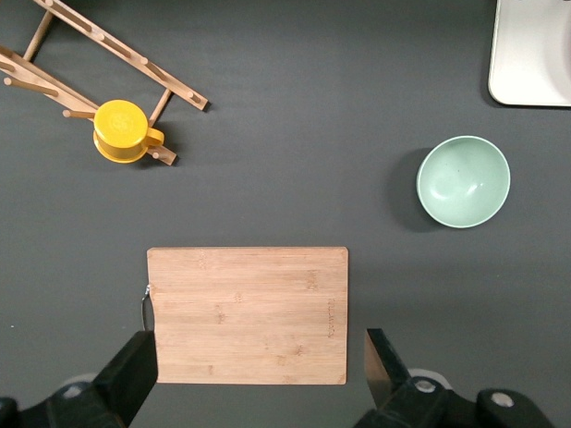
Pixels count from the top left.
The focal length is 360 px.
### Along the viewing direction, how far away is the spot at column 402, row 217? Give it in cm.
59 cm

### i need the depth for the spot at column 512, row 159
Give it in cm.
57 cm

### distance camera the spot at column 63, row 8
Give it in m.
0.48 m

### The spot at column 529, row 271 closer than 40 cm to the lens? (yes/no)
No

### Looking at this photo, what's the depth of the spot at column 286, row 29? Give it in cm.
56 cm

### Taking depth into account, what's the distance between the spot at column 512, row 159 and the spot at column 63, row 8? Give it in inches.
27 in

